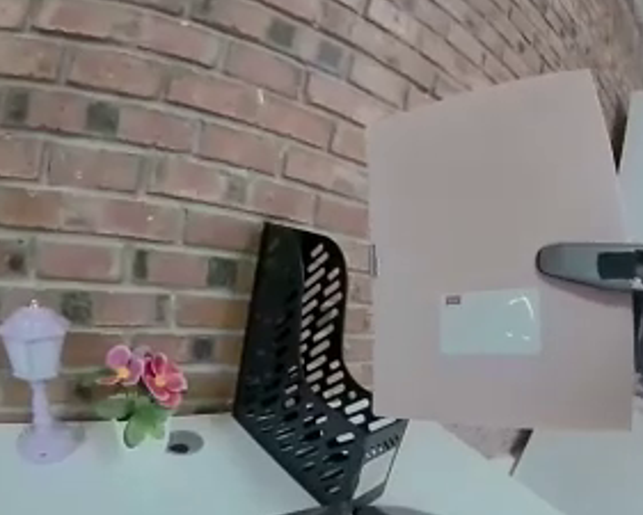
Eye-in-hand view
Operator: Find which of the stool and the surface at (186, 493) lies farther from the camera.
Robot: I can't see the stool here.
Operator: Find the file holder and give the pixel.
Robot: (307, 367)
